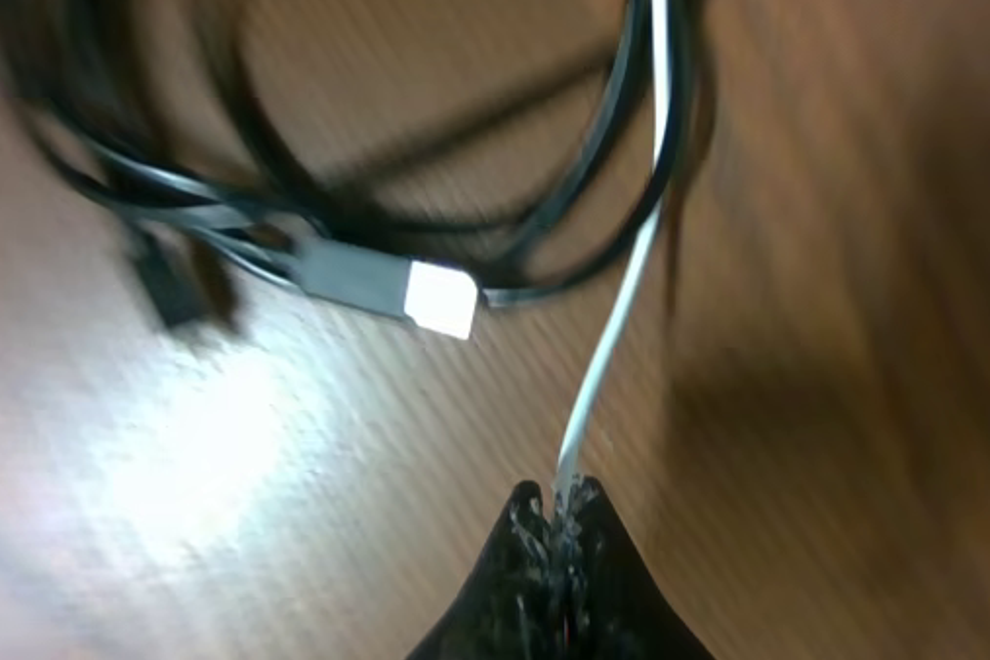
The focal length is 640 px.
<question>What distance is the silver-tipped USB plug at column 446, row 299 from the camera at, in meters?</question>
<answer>0.138 meters or so.</answer>
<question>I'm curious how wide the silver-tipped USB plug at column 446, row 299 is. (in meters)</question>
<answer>It measures about 0.013 meters.</answer>
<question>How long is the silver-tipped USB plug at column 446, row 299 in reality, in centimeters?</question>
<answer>Estimated 4.2 centimeters.</answer>
